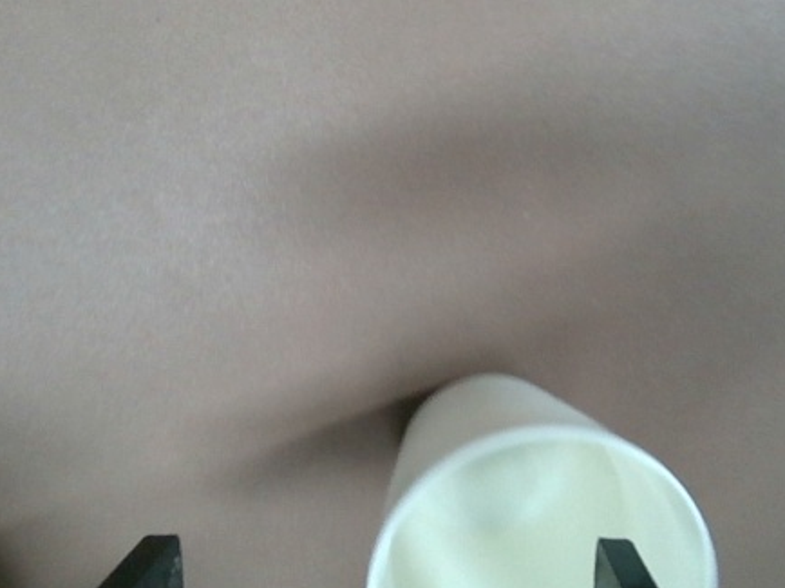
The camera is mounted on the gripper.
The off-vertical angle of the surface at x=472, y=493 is 85 deg.
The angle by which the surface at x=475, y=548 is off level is 76 deg.
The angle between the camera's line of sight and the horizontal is 81 deg.
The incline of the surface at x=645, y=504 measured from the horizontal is 86 deg.
